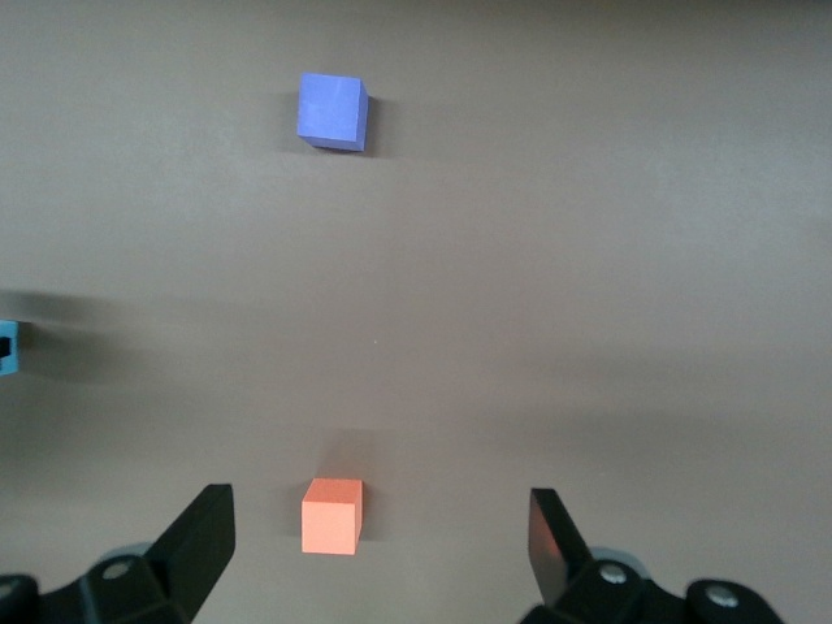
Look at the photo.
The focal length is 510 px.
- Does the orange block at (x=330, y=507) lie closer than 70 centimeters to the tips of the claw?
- Yes
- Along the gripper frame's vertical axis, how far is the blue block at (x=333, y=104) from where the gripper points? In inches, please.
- The up/down offset of the blue block at (x=333, y=104) from the tool axis, in gripper coordinates, is 8.9 inches up.
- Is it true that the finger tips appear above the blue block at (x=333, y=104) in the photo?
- No.
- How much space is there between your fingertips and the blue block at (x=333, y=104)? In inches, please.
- 17.0 inches from the fingertips.
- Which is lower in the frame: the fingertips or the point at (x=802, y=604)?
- In the frame, the point at (x=802, y=604) appears lower than the fingertips.
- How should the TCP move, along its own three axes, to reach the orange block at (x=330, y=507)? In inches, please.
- It's 3.4 inches to the left, 8.1 inches down and 15.1 inches forward in the gripper's frame.
